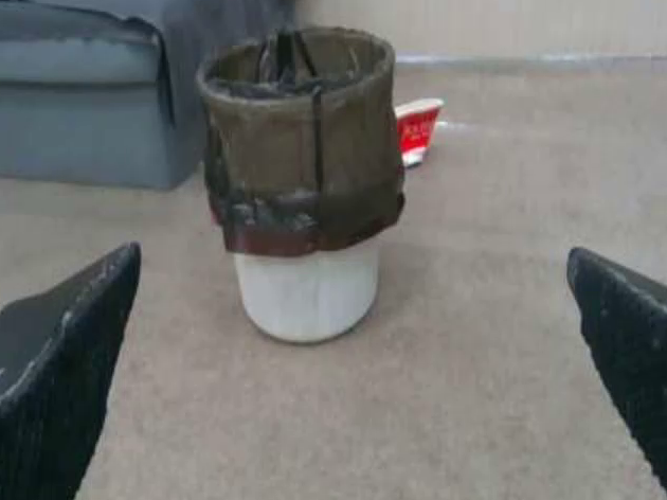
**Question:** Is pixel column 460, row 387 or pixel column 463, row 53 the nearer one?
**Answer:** pixel column 460, row 387

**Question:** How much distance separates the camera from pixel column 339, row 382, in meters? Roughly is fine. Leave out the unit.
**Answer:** 0.61

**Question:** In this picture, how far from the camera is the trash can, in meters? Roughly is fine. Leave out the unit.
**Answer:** 0.56

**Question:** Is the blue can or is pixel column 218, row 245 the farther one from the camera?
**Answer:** no blue can visible

